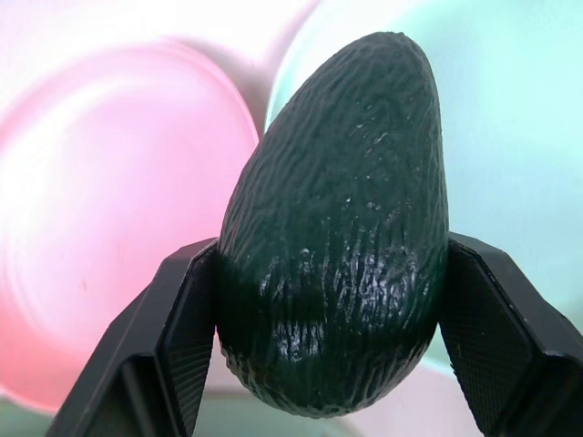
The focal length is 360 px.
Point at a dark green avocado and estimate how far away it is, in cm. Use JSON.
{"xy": [332, 241], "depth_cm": 7.0}
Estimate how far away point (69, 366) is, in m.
0.195
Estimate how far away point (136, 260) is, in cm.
20.5
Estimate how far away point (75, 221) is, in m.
0.224
